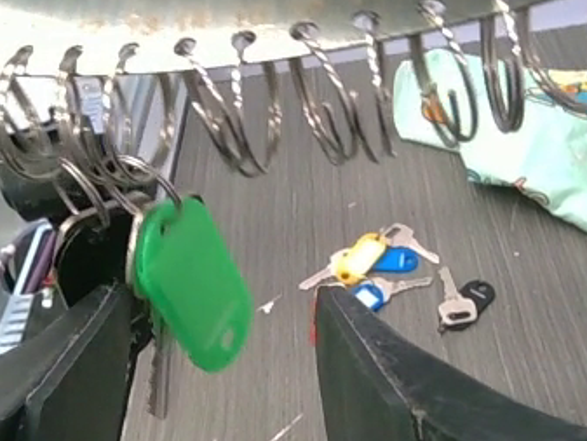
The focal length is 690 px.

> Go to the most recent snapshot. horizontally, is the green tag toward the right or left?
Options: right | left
left
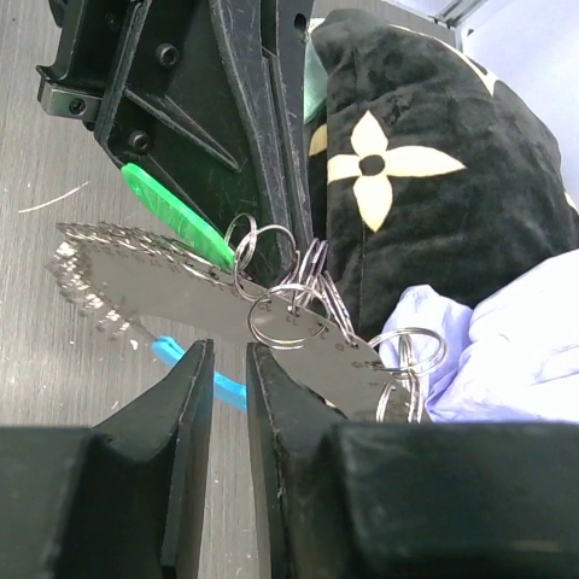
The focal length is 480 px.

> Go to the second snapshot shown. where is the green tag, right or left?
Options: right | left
left
